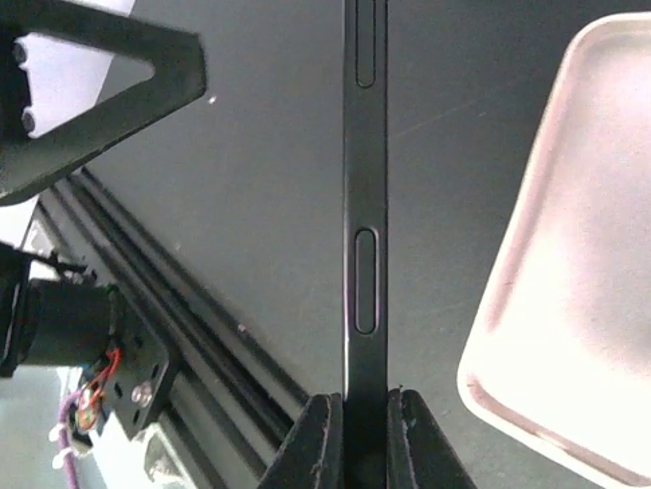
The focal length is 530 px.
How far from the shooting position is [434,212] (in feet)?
0.756

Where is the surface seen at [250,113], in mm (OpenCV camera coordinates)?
(-50, -88, 354)

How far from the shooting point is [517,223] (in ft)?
0.630

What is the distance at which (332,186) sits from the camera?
28.2 cm

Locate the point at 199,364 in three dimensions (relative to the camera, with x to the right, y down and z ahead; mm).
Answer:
(-78, 74, 330)

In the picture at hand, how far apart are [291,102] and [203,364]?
0.556 ft

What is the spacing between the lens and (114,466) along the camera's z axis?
14.73 inches

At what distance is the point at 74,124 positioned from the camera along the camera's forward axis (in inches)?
5.83

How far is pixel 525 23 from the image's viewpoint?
0.709 ft

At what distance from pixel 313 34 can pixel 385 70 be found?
0.258 metres

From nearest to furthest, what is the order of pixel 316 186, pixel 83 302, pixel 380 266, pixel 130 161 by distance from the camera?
pixel 380 266 → pixel 316 186 → pixel 83 302 → pixel 130 161

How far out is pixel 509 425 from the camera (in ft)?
0.595

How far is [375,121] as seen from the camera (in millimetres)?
86

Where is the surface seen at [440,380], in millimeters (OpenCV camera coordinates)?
(47, 55, 212)

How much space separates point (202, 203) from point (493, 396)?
0.828 ft

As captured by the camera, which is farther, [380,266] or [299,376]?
[299,376]

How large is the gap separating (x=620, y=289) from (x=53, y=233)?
1.861ft

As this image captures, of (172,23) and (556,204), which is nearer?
(556,204)

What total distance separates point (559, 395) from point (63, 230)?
1.699ft

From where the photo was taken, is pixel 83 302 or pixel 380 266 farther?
pixel 83 302

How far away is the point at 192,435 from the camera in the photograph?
326 millimetres

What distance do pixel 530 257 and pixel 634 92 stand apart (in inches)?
2.64

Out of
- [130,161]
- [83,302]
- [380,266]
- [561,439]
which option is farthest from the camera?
[130,161]
